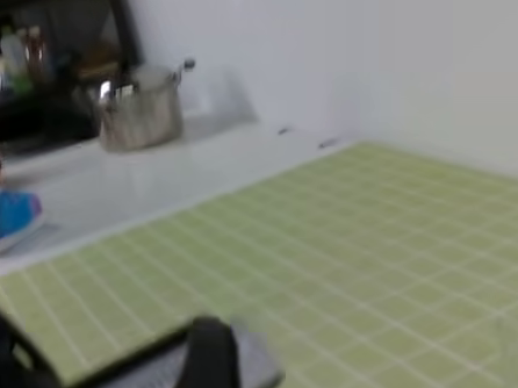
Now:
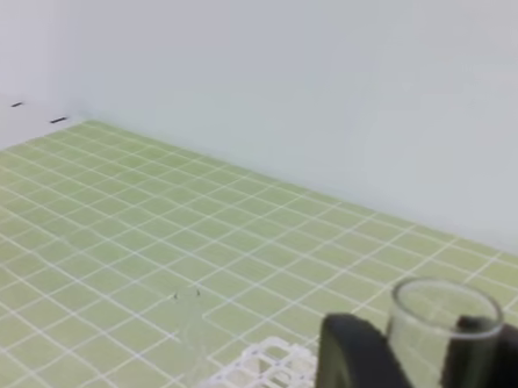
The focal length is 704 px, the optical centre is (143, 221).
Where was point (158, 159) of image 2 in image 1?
[442, 181]
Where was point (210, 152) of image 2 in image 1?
[504, 171]
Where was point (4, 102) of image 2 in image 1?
[269, 130]
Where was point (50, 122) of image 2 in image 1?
[319, 146]
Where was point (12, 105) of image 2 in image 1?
[278, 132]
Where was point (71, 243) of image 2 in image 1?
[353, 268]
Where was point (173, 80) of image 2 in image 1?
[458, 97]
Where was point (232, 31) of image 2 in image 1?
out of view
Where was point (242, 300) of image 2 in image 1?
out of view
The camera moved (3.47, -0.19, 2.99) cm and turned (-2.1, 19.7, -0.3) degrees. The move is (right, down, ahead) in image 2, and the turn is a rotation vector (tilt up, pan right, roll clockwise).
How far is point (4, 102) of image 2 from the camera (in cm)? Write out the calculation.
Match in image 1: (269, 130)
Lens distortion: small
Without the rotation = (269, 130) rotated by (2.1, -19.7, 0.3) degrees = (25, 104)
Shift in x = 25 − 4 = 21 px
Pixels from centre = 25 − 143 = -118 px
Depth = (focal length × move right − pixels from centre × move ahead) / shift = (704 × 3.47 − (-118) × 2.99) / 21 = (2442.88 − (-352.82)) / 21 = 2795.7 / 21 = 133.1 cm
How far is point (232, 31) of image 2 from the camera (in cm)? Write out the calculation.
Match in image 1: out of view, so can't triangulate
Estimated depth ≈ 90.4 cm
